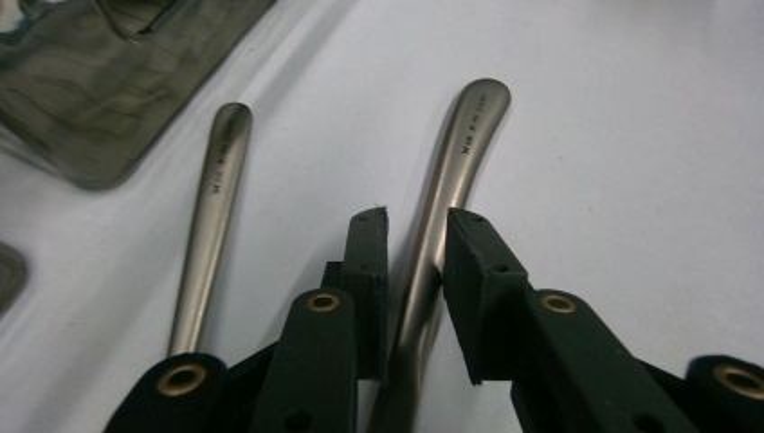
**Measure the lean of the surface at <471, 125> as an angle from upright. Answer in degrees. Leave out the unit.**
89

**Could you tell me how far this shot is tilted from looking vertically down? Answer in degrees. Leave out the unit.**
26

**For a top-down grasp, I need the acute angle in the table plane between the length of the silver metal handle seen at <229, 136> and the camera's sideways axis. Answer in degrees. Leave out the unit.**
90

